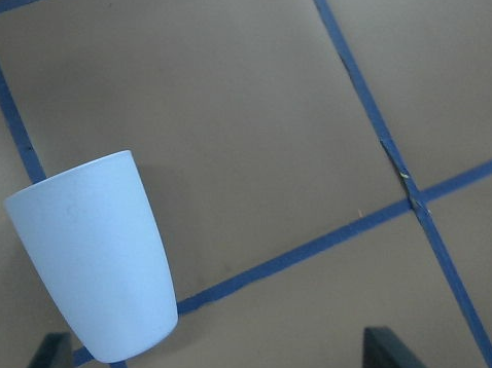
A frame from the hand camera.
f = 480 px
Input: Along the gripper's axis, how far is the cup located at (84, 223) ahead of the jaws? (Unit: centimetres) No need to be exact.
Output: 9 cm.
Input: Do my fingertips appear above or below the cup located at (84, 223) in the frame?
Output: Below.
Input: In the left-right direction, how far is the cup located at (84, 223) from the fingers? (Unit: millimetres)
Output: 61 mm to the left.
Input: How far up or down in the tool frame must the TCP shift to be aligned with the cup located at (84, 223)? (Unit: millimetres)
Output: 21 mm up.
